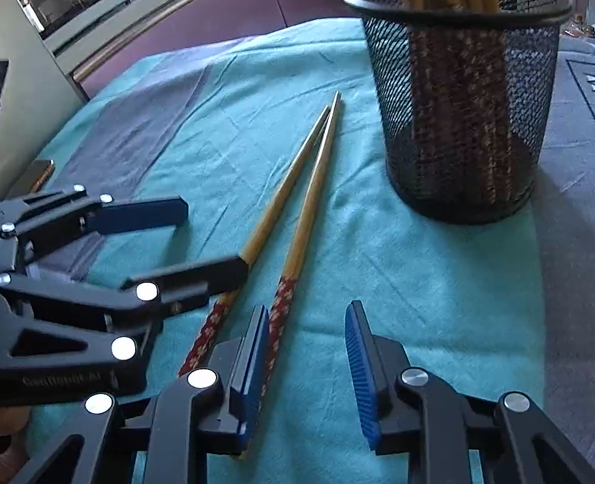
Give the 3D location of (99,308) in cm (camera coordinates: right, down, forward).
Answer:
(-6.4, 2.2, 9.6)

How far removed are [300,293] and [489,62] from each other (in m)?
0.114

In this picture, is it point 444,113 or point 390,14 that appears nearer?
point 390,14

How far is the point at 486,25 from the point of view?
0.068m

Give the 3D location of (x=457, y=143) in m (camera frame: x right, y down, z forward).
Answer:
(0.059, -0.036, 0.113)

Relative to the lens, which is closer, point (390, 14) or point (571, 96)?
point (390, 14)

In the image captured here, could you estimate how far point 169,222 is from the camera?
0.184 m

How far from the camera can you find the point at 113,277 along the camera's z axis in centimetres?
18.3

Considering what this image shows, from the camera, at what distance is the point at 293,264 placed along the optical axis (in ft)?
0.495

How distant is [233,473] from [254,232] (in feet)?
0.356

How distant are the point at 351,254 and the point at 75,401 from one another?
0.123 meters

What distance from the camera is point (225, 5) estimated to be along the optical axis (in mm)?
734

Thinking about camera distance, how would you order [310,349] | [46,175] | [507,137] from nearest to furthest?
[507,137] < [310,349] < [46,175]

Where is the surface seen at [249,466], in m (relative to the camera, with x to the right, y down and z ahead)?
(-0.018, 0.084, 0.108)

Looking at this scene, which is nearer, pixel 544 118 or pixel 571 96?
pixel 544 118

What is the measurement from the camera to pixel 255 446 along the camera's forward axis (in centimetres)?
11.3

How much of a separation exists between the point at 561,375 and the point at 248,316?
0.432ft

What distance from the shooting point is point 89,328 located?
0.099 meters

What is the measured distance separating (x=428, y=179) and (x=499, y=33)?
74mm

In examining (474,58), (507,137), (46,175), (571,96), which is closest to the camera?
(474,58)

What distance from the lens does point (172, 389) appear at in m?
0.074

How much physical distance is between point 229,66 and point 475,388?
30.6 centimetres

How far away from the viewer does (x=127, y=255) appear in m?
0.189
